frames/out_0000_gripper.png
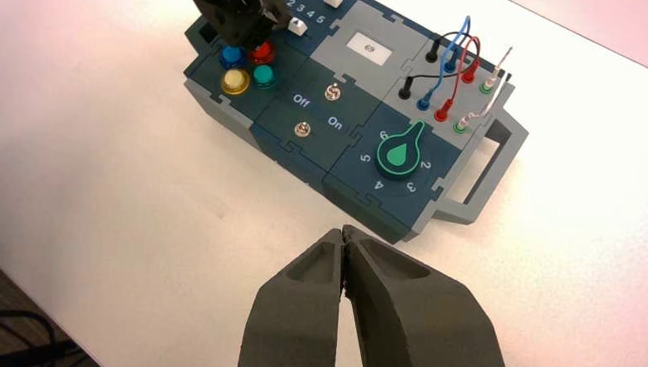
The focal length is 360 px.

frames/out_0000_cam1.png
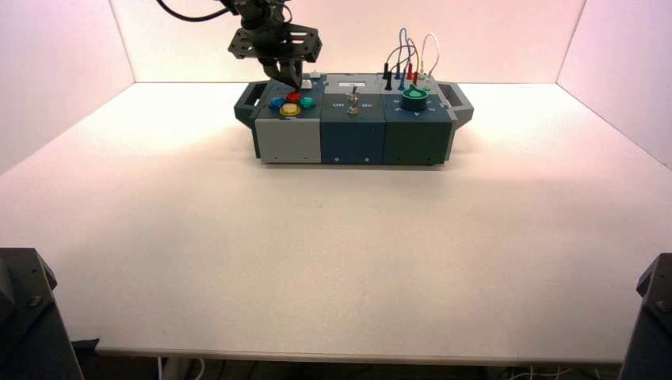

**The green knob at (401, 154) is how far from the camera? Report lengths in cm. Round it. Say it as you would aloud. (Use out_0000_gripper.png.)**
thirty-five centimetres

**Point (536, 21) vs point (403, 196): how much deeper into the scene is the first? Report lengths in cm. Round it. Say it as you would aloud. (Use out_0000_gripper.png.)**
fifteen centimetres

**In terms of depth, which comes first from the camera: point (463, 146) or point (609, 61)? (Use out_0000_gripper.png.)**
point (463, 146)

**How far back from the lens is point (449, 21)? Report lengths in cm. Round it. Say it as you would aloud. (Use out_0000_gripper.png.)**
fifty-one centimetres

